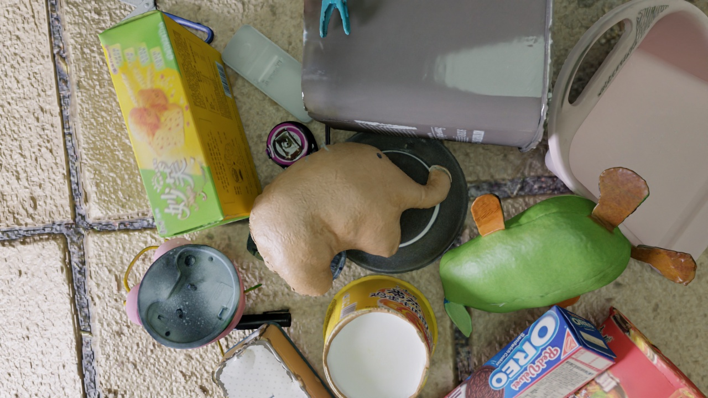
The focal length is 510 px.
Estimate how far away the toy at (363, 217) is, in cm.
54.7
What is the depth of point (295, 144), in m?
0.579
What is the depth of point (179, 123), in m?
0.514
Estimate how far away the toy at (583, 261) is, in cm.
51.8
